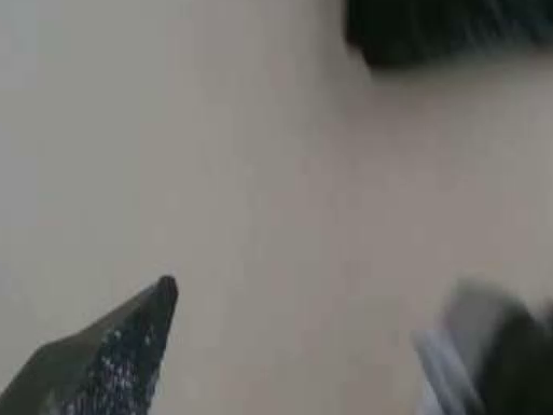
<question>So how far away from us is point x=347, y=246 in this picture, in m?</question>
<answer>approx. 0.478 m</answer>
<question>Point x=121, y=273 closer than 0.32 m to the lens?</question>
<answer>no</answer>
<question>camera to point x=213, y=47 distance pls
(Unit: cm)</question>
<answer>approx. 37.8 cm</answer>
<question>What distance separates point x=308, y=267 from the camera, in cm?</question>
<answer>approx. 47.6 cm</answer>
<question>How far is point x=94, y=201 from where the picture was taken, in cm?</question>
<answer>approx. 40.8 cm</answer>
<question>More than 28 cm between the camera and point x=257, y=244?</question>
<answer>yes</answer>
